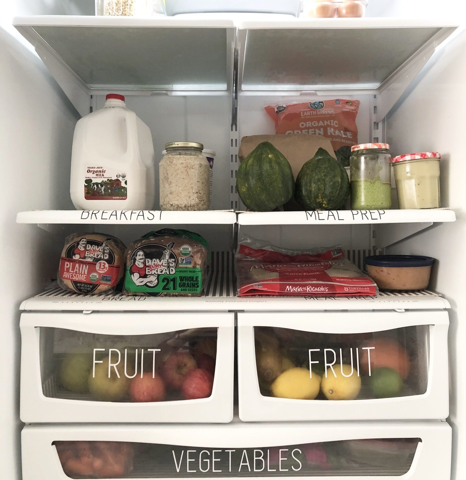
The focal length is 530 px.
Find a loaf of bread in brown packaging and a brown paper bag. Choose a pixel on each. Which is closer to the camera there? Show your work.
Loaf of bread in brown packaging: at (166, 264), depth ≈ 106.7 cm
Brown paper bag: at (290, 151), depth ≈ 118.4 cm
Compare the depths: 106.7 < 118.4
Closer to the camera: loaf of bread in brown packaging
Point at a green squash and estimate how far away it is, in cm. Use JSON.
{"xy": [265, 179], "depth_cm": 103.5}
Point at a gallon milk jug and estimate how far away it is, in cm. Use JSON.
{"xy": [112, 160], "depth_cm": 107.1}
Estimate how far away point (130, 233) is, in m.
1.348
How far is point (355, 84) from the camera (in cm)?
131.8
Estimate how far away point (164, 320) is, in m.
1.024
